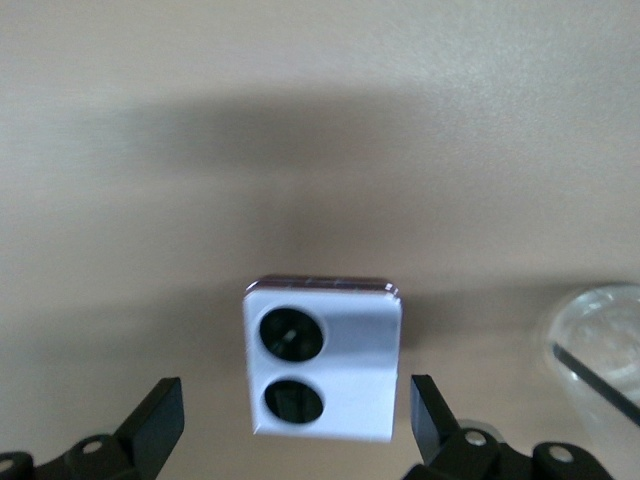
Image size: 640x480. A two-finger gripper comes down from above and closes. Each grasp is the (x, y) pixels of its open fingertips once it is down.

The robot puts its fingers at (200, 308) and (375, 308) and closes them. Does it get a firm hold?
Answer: No

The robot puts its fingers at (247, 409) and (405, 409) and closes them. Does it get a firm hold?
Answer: Yes

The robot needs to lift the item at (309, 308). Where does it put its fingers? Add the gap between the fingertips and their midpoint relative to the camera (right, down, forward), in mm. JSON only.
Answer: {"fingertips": [[240, 355], [410, 367]], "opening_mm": 90, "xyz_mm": [1, 63, 203]}

